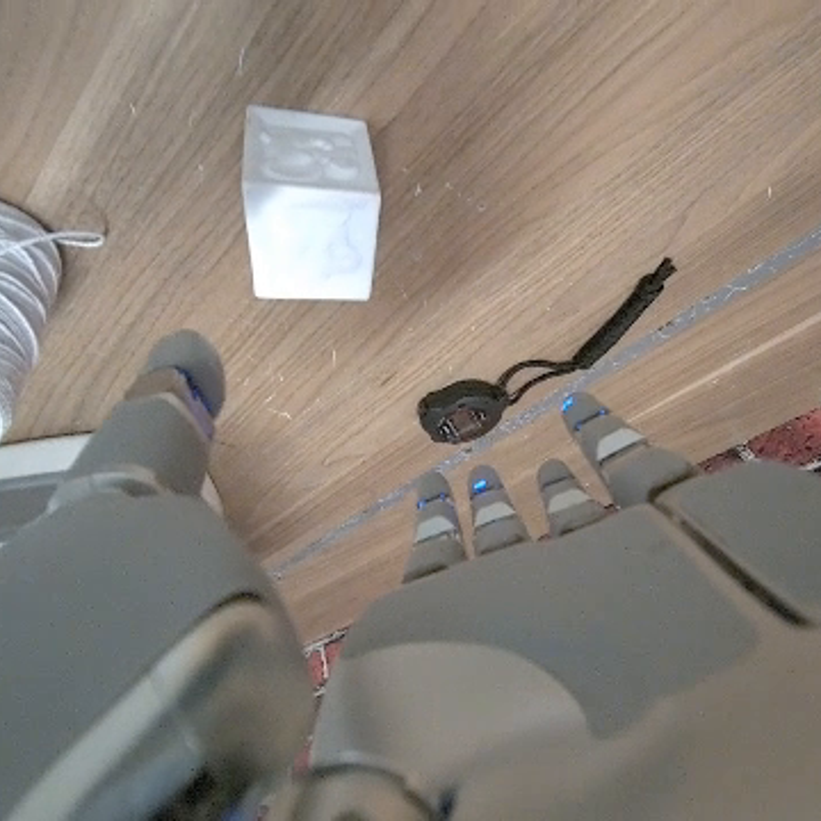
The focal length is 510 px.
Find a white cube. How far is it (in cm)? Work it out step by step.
Position in the image: (311, 181)
Edges: (244, 202), (378, 206)
Apparent size = √((378 − 244)² + (206 − 202)²) = 134 px
True size ≈ 5.0 cm
Distance from the camera = focal length × true size / apparent size = 510 × 5.0 / 134 = 19.0 cm
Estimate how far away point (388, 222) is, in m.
0.269
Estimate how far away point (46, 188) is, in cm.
22.5
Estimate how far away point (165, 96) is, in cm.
20.6
